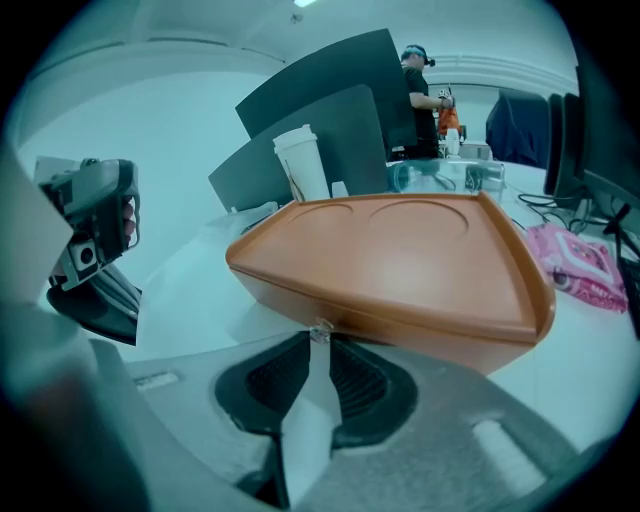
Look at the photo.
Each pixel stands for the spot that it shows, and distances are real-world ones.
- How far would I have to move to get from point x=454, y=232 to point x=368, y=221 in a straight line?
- about 0.072 meters
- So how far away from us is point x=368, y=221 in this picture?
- about 0.134 meters
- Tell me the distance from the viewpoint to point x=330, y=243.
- about 0.124 meters
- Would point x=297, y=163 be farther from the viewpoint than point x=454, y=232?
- yes
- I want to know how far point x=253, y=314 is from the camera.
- about 0.177 meters
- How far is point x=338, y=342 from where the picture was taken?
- about 0.091 meters
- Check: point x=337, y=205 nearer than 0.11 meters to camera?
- no
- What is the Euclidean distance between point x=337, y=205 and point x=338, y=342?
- about 0.152 meters
